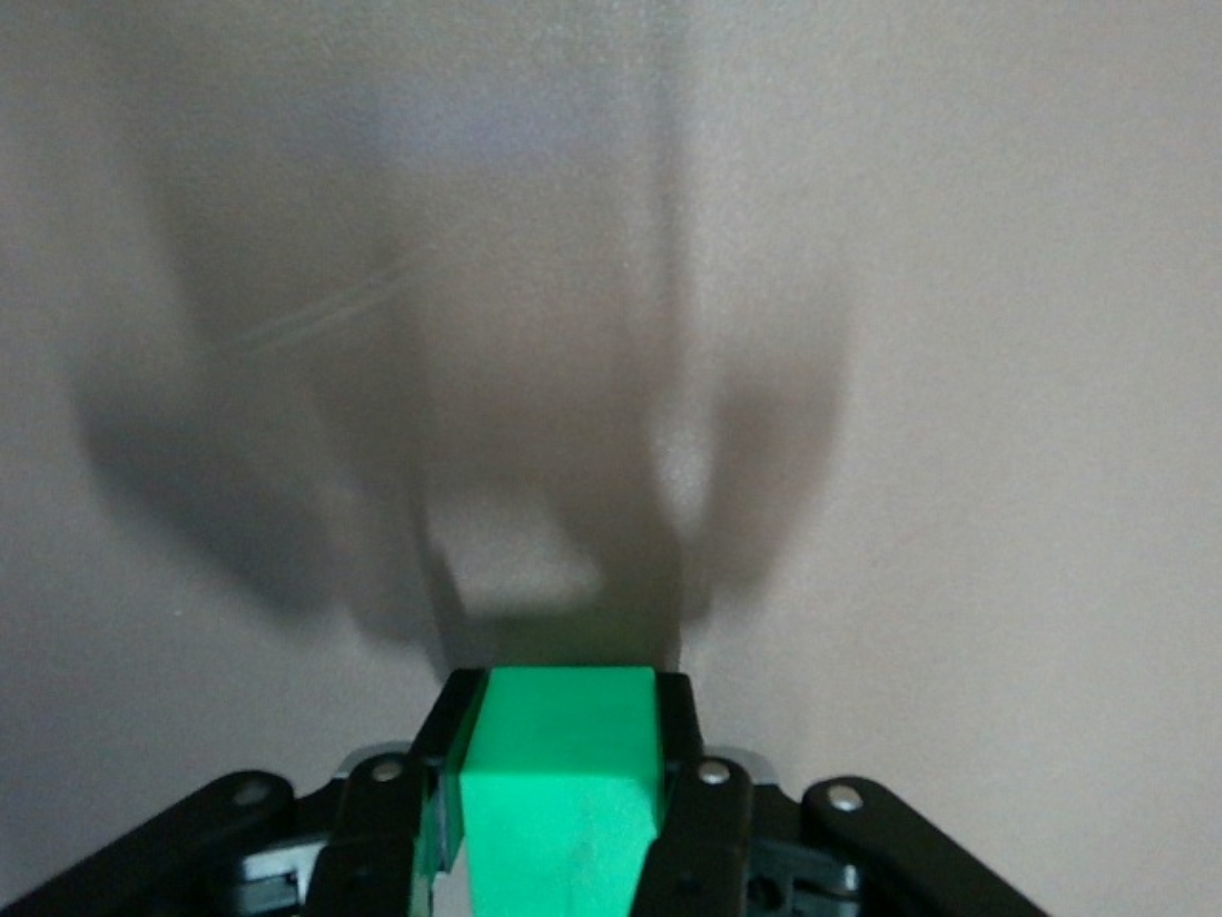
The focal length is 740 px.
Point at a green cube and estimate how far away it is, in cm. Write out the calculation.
Position in the image: (562, 772)
Edges: (461, 792), (659, 792)
Size in the image = 659 - 461 = 198 px
True size ~ 3.2 cm
Distance from the camera = focal length * true size / size in the image = 740 * 3.2 / 198 = 12.0 cm
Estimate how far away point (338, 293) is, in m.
0.131
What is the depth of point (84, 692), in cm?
15.9
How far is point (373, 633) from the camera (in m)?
0.156
